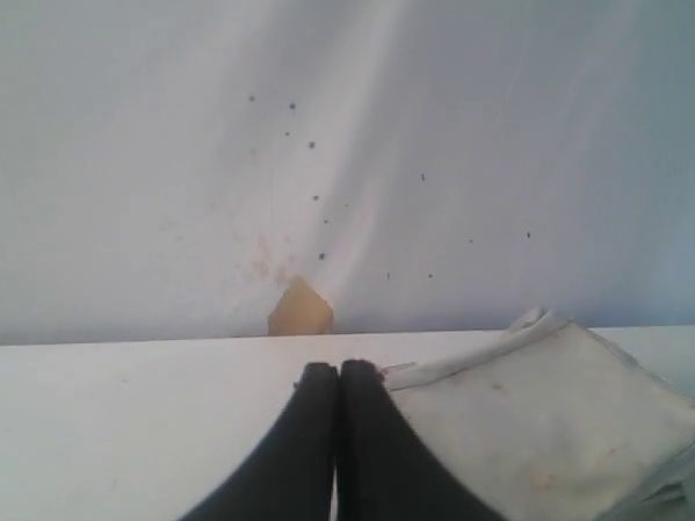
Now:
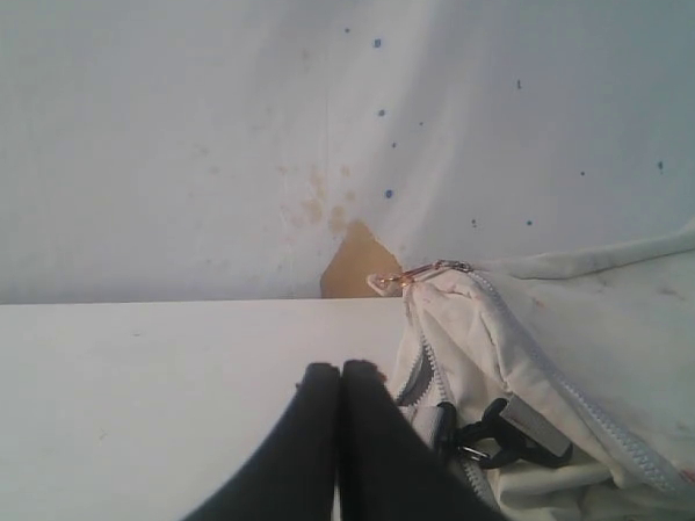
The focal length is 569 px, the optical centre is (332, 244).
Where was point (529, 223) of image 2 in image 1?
[430, 276]
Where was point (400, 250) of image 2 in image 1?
[332, 297]
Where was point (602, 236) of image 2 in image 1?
[485, 285]
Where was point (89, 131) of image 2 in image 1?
[72, 211]
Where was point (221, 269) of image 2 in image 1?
[186, 311]
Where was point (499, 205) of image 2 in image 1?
[408, 264]
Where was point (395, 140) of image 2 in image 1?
[326, 218]
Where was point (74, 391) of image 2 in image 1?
[84, 440]
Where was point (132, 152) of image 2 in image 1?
[109, 226]
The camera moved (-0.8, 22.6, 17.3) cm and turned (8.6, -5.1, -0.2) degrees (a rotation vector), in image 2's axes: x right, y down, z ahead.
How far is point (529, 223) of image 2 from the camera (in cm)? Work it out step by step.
Match in image 1: (430, 276)
Lens distortion: small
With the camera's turn undone = (430, 276) rotated by (-8.6, 5.1, 0.2) degrees = (485, 365)
Shift in y = 365 - 223 = 142 px
Pixels from centre = 365 - 244 = 121 px
Depth = (focal length * move down - pixels from centre * move ahead) / shift = (569 * 22.6 - 121 * 17.3) / 142 = (12859.4 - 2093.3) / 142 = 10766.1 / 142 = 75.8 cm
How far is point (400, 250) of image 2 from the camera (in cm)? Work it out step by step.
Match in image 1: (332, 297)
Lens distortion: small
With the camera's turn undone = (332, 297) rotated by (-8.6, 5.1, 0.2) degrees = (383, 386)
Shift in y = 386 - 250 = 136 px
Pixels from centre = 386 - 244 = 142 px
Depth = (focal length * move down - pixels from centre * move ahead) / shift = (569 * 22.6 - 142 * 17.3) / 136 = (12859.4 - 2456.6) / 136 = 10402.8 / 136 = 76.5 cm
